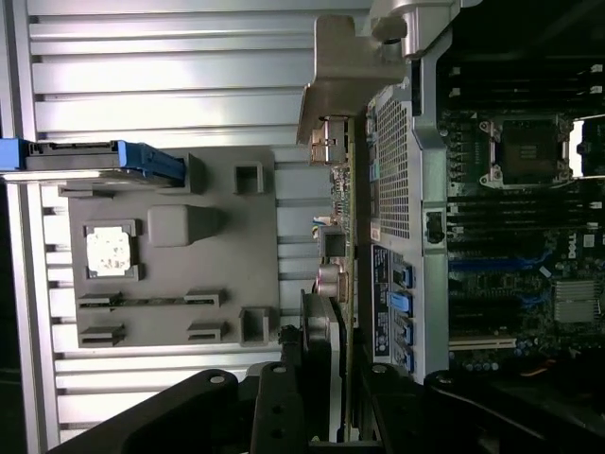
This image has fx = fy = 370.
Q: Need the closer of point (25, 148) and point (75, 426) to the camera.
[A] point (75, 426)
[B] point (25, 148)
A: [B] point (25, 148)
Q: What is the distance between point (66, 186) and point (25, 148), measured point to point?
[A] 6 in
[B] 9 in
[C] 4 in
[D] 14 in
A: [C] 4 in
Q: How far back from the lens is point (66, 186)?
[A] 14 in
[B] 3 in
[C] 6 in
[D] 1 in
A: [A] 14 in
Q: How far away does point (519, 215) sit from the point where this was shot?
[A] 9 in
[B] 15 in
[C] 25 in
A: [B] 15 in
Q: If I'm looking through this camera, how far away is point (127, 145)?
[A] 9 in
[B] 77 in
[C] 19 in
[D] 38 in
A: [A] 9 in
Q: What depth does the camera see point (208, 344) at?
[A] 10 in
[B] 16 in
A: [B] 16 in
